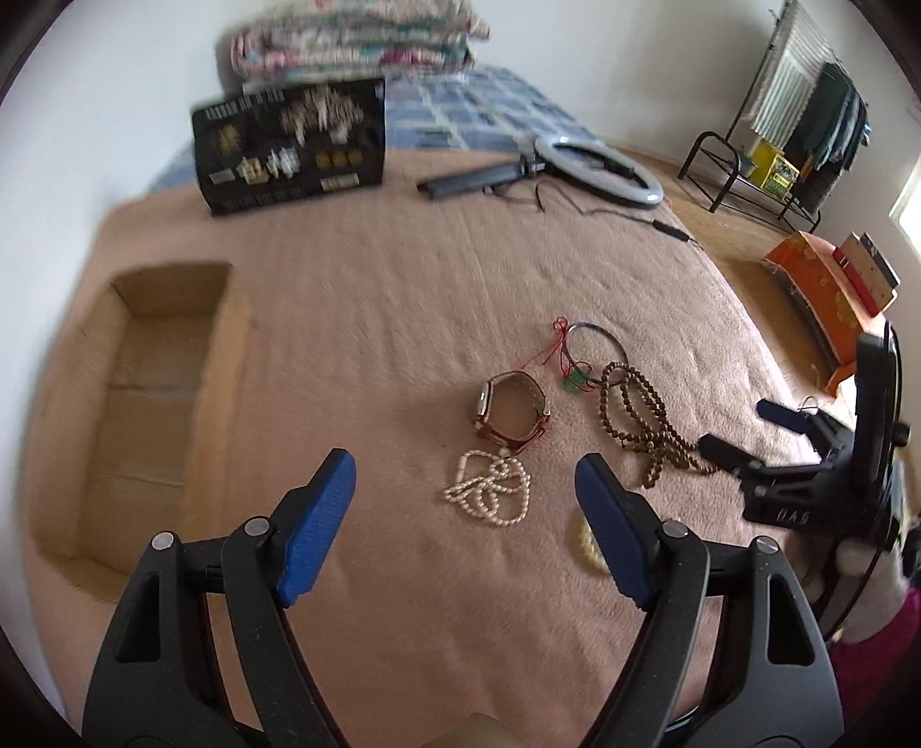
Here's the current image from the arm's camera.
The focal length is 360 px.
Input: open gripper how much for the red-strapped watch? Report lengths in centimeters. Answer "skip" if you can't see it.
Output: 5.4
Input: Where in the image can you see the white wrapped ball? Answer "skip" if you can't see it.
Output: skip
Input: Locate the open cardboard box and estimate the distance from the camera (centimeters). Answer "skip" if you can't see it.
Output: (221,367), 20.4 cm
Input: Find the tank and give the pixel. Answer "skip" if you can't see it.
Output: skip
